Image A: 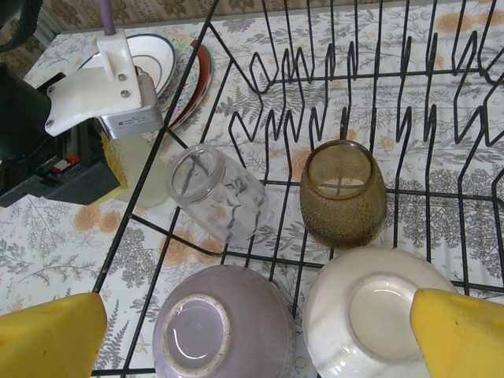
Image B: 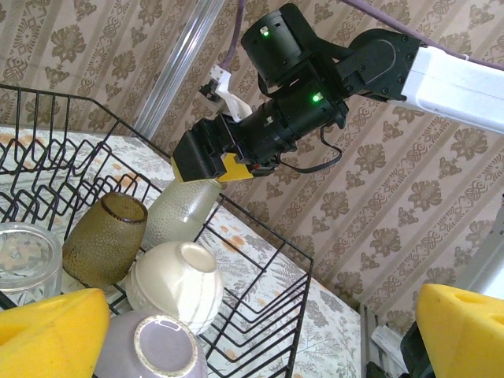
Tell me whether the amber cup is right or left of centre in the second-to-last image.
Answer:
right
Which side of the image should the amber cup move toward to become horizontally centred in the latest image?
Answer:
right
